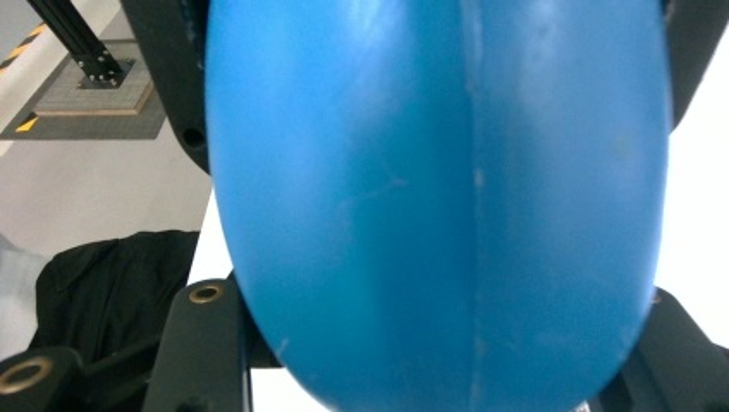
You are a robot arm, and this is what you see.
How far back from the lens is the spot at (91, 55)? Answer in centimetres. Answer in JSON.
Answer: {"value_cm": 139}
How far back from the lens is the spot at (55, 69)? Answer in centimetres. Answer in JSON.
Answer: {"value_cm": 154}
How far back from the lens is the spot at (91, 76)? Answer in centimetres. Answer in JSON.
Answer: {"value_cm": 144}
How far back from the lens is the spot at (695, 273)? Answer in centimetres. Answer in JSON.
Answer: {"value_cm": 23}
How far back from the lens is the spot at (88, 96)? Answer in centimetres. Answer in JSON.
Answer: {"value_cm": 141}
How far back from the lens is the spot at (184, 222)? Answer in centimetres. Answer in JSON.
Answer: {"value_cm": 107}
